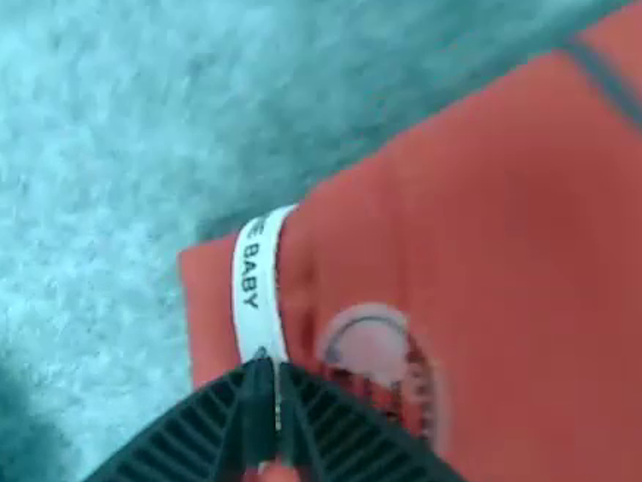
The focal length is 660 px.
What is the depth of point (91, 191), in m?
0.149
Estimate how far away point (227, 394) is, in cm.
11.7
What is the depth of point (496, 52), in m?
0.138
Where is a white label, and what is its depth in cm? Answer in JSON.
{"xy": [255, 280], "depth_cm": 12.1}
